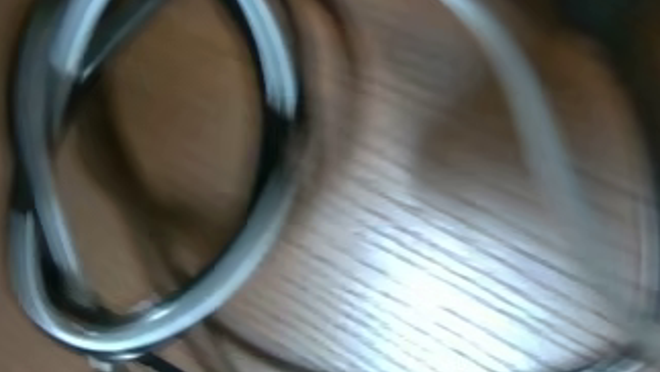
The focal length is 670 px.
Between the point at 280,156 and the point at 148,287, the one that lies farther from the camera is the point at 148,287.
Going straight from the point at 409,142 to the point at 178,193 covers 6.3 centimeters.
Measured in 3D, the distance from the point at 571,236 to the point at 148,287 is 11.0 centimeters.
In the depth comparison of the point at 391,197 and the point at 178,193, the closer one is the point at 391,197.
